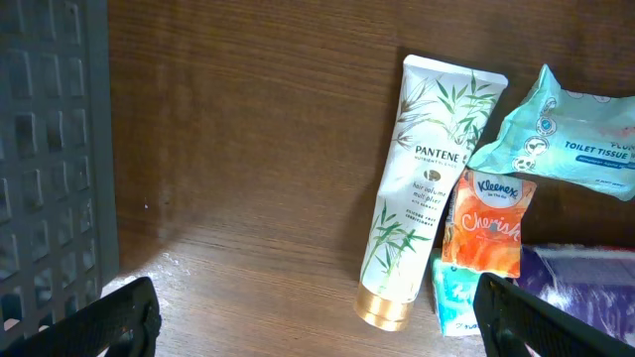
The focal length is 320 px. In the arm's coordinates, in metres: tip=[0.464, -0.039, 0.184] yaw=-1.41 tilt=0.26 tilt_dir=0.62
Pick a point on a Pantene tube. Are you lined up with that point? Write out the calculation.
Pantene tube: at (450, 93)
Where the gripper would land: (343, 170)
Offset right in the image ≈ 0.077 m
Offset up in the image ≈ 0.064 m
Image right, in the arm's axes = (cos(yaw), sin(yaw)) = (cos(-1.41), sin(-1.41)) = (0.160, -0.987)
Image up, in the arm's axes = (-sin(yaw), cos(yaw)) = (0.987, 0.160)
Move = offset right × image right + offset up × image up = 0.077 × (0.160, -0.987) + 0.064 × (0.987, 0.160) = (0.075, -0.066) m
Goal = tip + move = (0.464, -0.039) + (0.075, -0.066) = (0.539, -0.105) m
Distance to move = √(0.075² + (-0.066)²) = 0.100 m
Lined up (within 0.02 m)? 0.100 ≥ 0.02, so no
